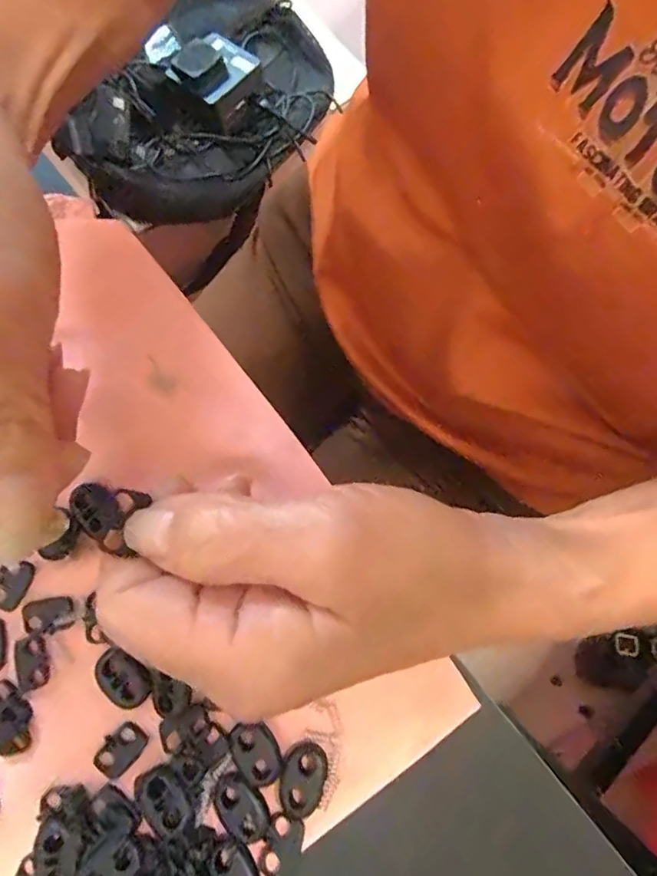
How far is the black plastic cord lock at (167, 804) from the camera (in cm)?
17.3
